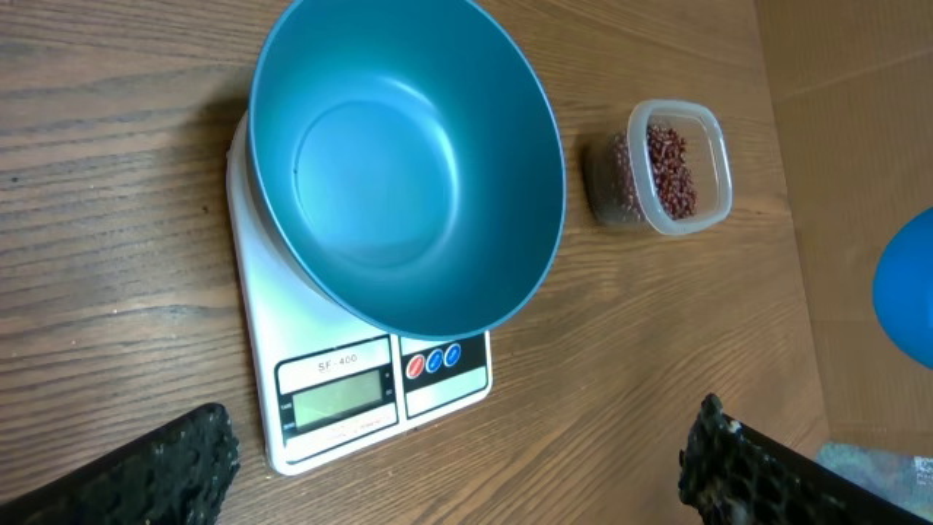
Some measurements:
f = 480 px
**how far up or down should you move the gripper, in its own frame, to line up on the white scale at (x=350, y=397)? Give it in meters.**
down by 0.111 m

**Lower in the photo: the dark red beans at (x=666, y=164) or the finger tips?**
the finger tips

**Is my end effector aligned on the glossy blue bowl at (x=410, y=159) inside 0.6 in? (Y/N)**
N

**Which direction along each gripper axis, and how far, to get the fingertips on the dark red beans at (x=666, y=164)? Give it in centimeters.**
right by 19.1 cm, down by 4.2 cm, forward by 38.1 cm

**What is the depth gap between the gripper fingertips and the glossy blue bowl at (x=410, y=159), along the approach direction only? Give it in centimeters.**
20.4 cm

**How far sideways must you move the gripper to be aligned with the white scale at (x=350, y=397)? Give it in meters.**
left by 0.065 m

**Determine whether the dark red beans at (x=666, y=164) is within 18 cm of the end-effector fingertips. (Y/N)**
N

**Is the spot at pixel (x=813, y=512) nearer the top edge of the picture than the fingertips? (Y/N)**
N

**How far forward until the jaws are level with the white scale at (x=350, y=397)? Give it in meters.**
0.133 m

